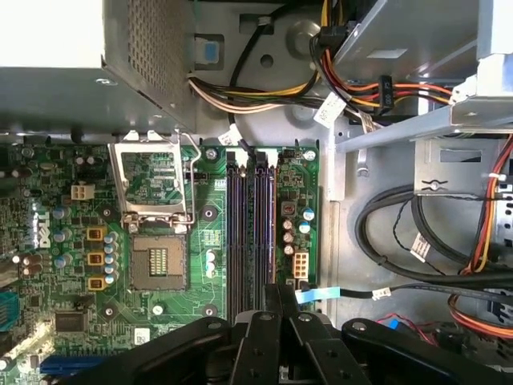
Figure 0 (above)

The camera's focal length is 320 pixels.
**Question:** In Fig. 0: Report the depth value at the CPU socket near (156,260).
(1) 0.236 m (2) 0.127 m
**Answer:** (1)

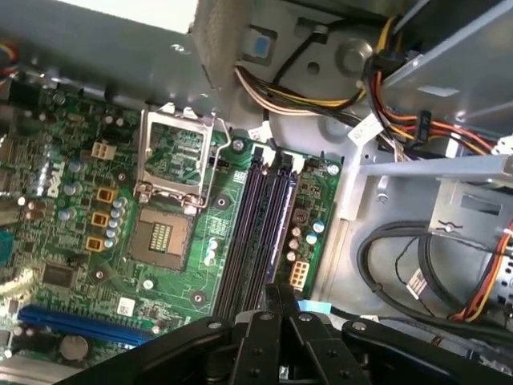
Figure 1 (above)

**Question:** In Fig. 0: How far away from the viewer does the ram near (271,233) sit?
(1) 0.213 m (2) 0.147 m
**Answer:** (1)

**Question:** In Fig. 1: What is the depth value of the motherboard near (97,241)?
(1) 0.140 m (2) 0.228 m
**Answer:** (2)

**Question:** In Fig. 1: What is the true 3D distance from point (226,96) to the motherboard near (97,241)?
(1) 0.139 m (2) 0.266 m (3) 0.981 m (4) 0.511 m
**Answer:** (1)

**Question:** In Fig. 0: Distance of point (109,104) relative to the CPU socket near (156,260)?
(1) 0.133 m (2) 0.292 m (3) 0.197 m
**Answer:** (1)

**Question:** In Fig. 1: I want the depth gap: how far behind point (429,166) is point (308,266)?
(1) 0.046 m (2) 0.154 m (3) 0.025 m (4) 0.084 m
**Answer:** (4)

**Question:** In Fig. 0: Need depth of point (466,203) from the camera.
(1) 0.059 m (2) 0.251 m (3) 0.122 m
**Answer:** (2)

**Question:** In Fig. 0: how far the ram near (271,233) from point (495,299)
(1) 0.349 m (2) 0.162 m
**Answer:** (2)

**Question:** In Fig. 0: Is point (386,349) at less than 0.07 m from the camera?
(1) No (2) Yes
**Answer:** (1)

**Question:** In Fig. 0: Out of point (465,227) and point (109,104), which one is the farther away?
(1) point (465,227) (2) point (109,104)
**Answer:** (1)

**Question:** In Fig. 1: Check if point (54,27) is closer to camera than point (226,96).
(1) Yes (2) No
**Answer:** (1)

